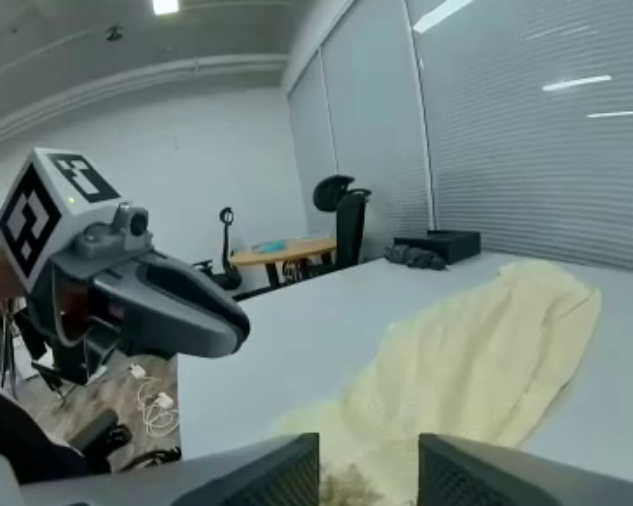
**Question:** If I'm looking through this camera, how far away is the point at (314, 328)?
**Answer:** 0.493 meters

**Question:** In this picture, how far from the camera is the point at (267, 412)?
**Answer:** 0.285 meters

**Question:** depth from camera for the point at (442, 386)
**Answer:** 0.238 meters

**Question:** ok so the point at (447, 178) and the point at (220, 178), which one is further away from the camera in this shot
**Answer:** the point at (220, 178)

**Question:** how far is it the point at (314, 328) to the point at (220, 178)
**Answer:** 2.929 meters

